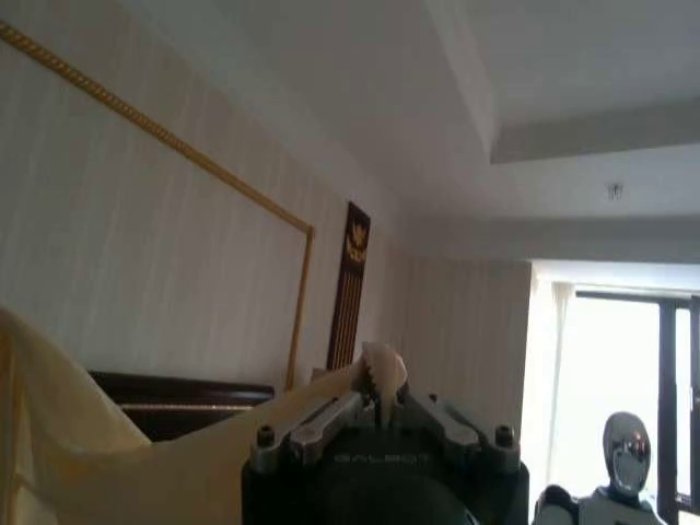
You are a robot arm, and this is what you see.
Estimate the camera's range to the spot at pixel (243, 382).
6.5 feet
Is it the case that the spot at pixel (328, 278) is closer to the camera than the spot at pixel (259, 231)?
no
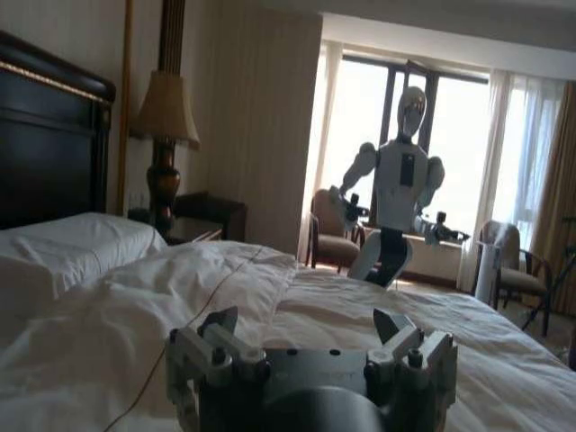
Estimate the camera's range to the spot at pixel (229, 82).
10.8 feet
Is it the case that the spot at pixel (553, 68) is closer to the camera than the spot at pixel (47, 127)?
no
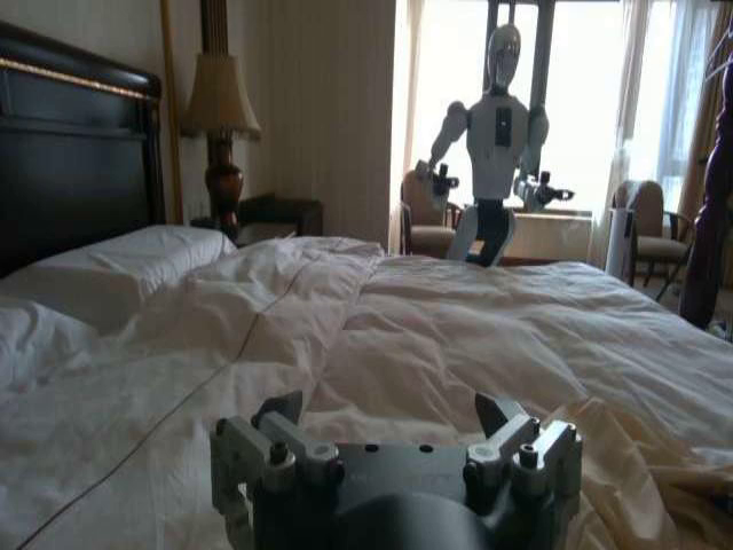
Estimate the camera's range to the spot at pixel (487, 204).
6.3 feet
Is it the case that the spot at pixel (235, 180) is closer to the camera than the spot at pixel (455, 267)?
no
